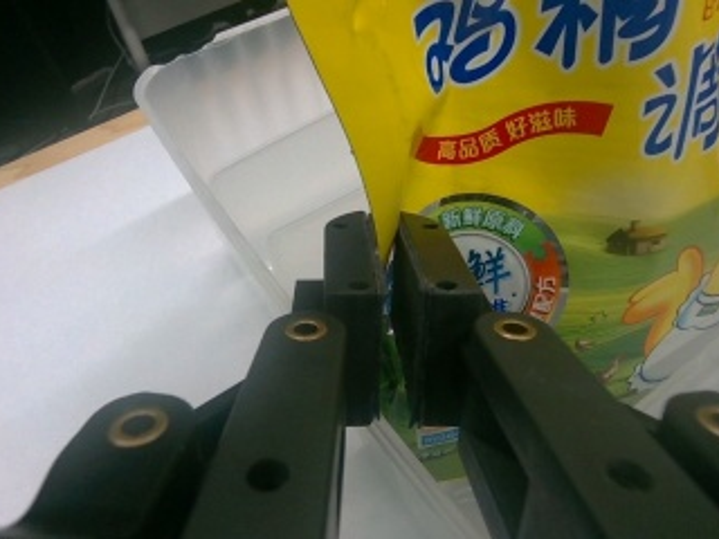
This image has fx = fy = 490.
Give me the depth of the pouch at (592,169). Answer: 9.8 centimeters
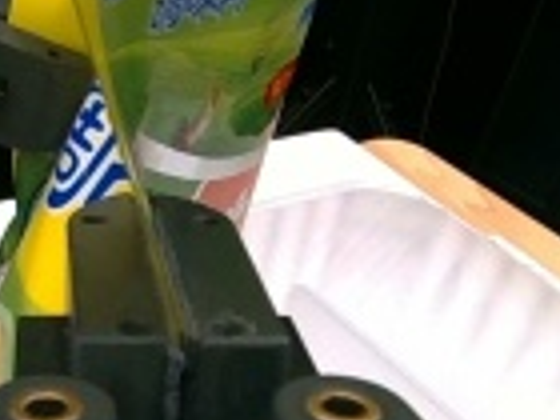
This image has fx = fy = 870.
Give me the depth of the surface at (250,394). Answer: 8.0 centimeters
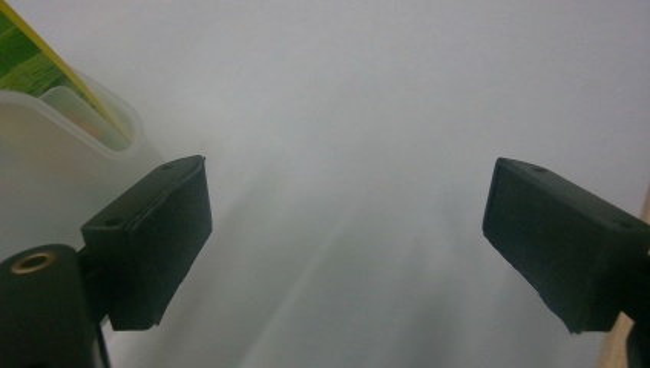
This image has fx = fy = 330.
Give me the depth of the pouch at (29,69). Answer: 10.7 centimeters
